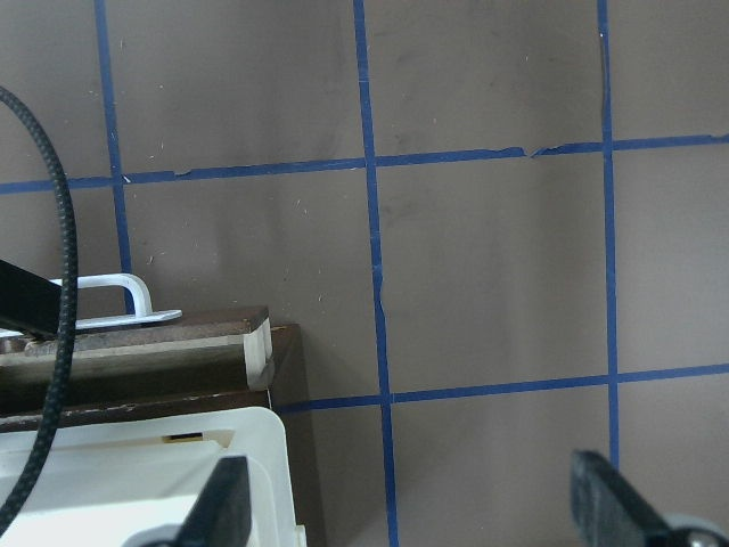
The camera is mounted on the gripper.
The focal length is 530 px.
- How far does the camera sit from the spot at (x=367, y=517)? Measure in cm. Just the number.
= 55.2
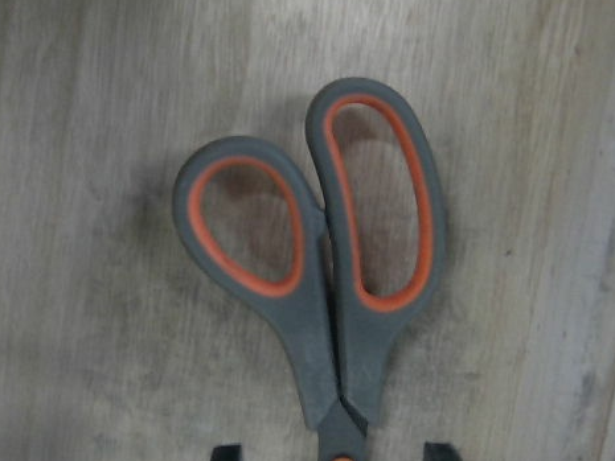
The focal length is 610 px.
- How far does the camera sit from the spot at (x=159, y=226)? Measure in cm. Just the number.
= 19.3
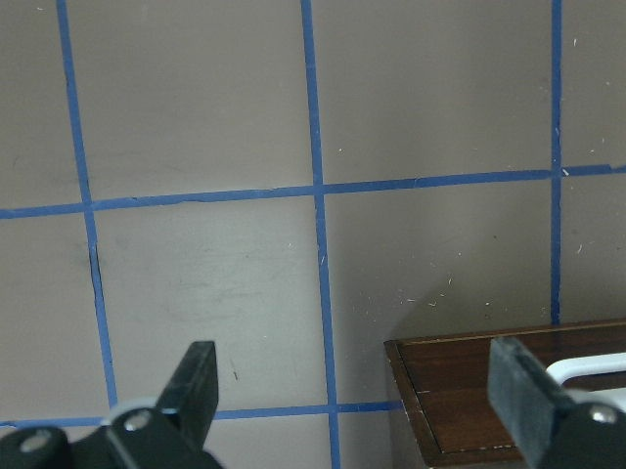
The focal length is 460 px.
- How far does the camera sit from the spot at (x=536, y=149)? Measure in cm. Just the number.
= 45.6
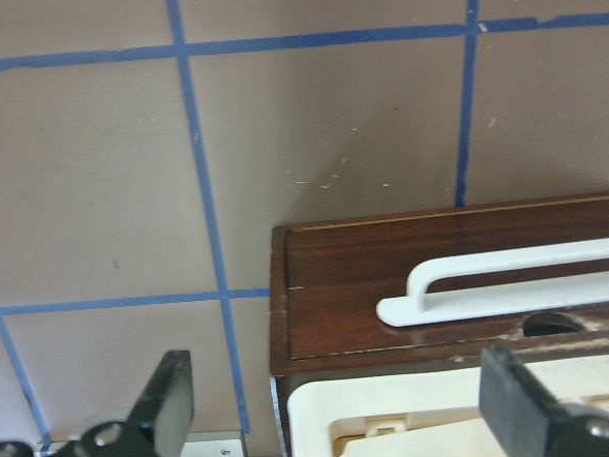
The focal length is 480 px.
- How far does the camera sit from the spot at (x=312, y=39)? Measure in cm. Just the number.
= 39.9
